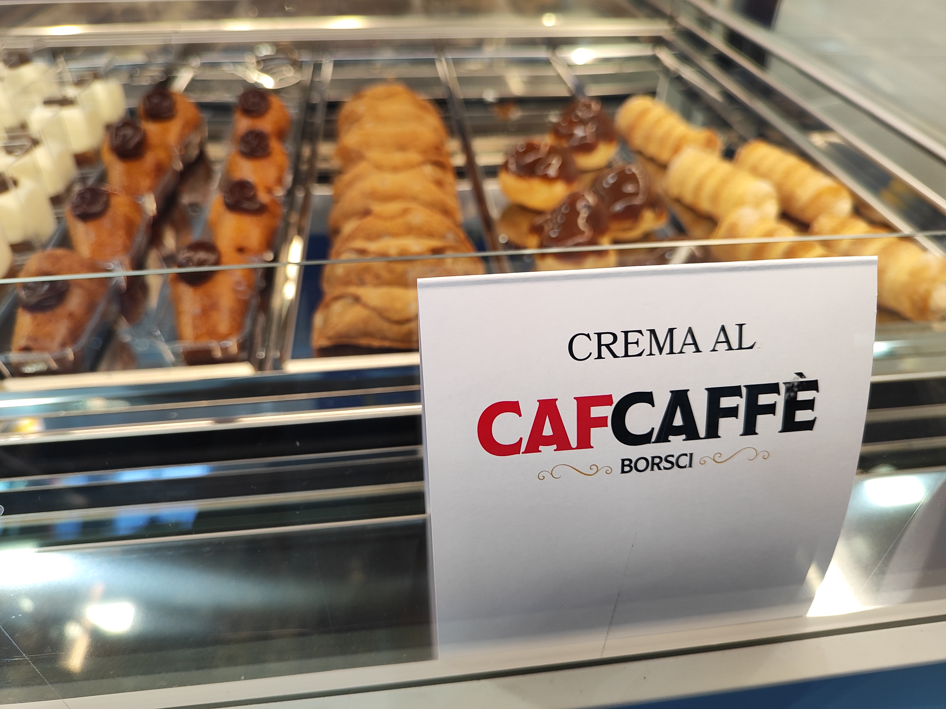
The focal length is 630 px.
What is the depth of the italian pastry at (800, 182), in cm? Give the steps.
Opposite edges: (741, 146), (848, 215)
Real size: about 9.6 cm
Size in the image = sqrt((848 - 741)^2 + (215 - 146)^2) = 127 px
Depth = focal length * real size / size in the image = 630 * 9.6 / 127 = 47.6 cm
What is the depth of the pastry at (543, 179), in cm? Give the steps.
Opposite edges: (497, 175), (579, 175)
Real size: about 6.0 cm
Size in the image = 579 - 497 = 82 px
Depth = focal length * real size / size in the image = 630 * 6.0 / 82 = 46.1 cm
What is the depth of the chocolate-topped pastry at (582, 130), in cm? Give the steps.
Opposite edges: (564, 111), (612, 157)
Real size: about 5.5 cm
Size in the image = sqrt((612 - 564)^2 + (157 - 111)^2) = 66 px
Depth = focal length * real size / size in the image = 630 * 5.5 / 66 = 52.5 cm
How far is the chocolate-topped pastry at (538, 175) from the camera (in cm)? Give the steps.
Opposite edges: (498, 175), (579, 175)
Real size: about 6.0 cm
Size in the image = 579 - 498 = 81 px
Depth = focal length * real size / size in the image = 630 * 6.0 / 81 = 46.7 cm
